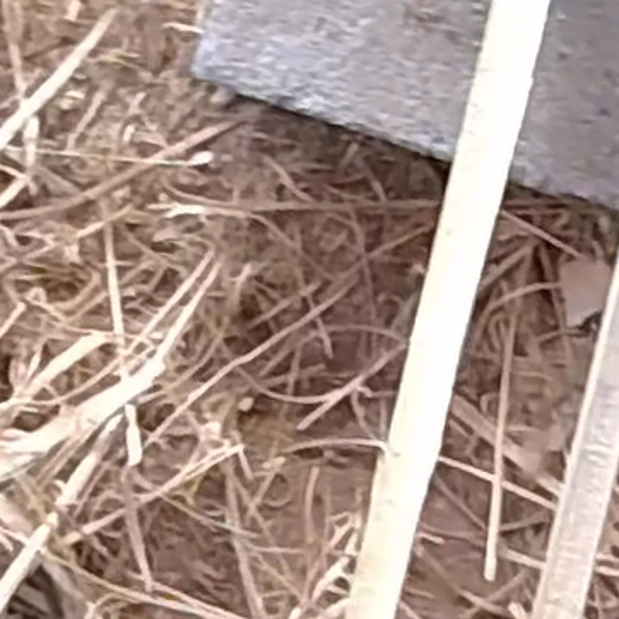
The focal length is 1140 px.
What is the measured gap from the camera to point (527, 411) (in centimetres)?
54.8

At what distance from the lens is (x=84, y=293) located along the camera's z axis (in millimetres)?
541

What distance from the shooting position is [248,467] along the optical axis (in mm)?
552

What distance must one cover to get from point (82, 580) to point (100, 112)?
217mm

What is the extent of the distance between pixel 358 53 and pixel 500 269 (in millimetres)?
138

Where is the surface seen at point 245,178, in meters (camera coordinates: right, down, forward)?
(-0.031, -0.062, 0.537)

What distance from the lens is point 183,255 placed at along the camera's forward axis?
0.537 meters

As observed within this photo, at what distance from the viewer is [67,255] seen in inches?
21.21

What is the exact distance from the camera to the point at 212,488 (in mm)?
549

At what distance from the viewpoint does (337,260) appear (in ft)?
1.778

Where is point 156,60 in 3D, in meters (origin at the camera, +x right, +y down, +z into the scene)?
(-0.073, -0.118, 0.532)

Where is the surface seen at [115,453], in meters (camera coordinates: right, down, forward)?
(-0.087, 0.064, 0.511)

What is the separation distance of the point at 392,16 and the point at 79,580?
0.282 meters

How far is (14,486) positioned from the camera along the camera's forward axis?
1.671ft

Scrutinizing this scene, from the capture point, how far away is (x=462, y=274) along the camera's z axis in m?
0.437
